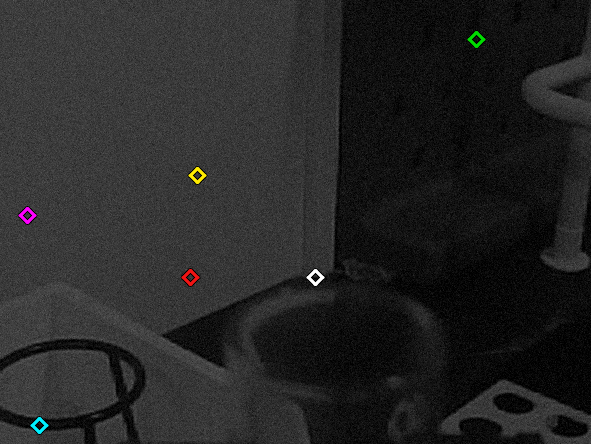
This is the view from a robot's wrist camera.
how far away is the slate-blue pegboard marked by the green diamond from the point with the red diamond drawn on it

Roughly 34 cm.

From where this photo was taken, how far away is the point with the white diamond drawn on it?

Roughly 95 cm.

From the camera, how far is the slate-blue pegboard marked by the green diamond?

Roughly 99 cm.

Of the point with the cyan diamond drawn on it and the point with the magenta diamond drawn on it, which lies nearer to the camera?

The point with the cyan diamond drawn on it.

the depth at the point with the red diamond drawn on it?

Roughly 87 cm.

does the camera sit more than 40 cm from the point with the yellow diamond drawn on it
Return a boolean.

True

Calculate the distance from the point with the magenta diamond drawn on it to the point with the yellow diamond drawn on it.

Roughly 15 cm.

